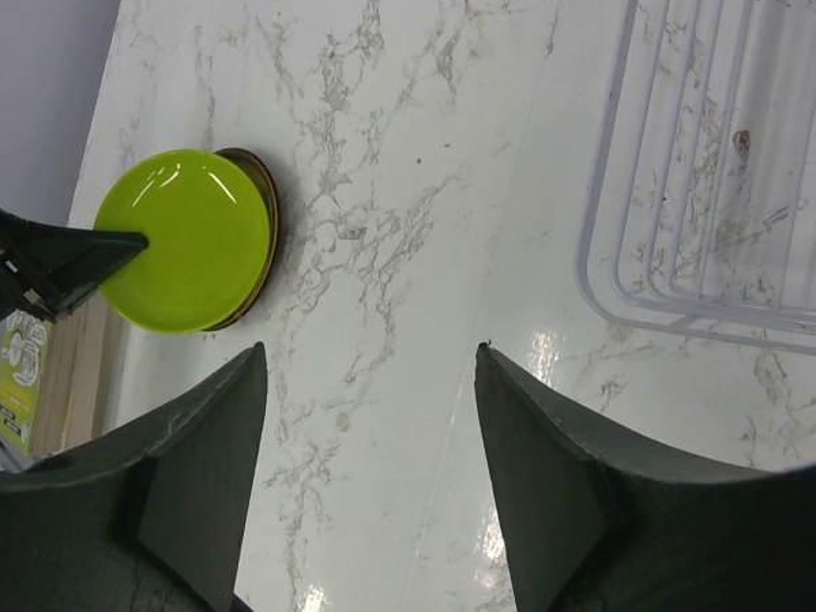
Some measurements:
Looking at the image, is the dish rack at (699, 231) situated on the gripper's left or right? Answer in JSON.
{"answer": "right"}
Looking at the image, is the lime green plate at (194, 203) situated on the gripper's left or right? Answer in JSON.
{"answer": "left"}
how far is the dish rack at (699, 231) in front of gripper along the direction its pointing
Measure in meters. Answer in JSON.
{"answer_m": 0.108}
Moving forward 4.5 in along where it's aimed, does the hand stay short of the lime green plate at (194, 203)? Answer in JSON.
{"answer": true}
